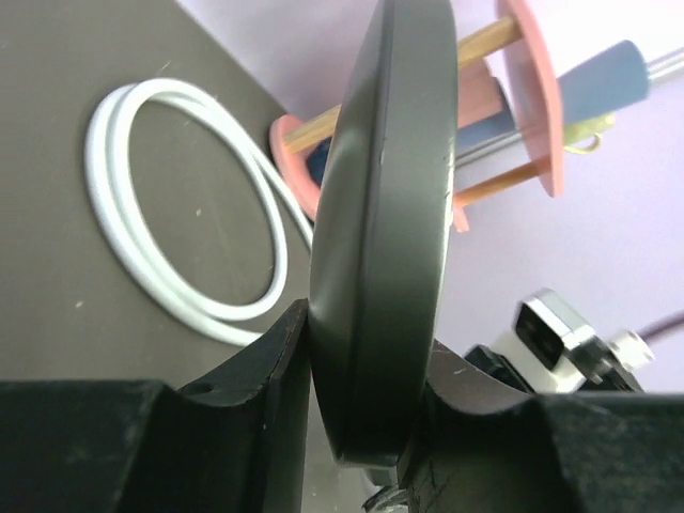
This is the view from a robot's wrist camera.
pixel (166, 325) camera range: 31.5 centimetres
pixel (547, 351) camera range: 28.0 centimetres
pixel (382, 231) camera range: 7.1 centimetres
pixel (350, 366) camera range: 7.5 centimetres
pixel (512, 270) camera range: 86.5 centimetres
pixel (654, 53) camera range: 82.6 centimetres
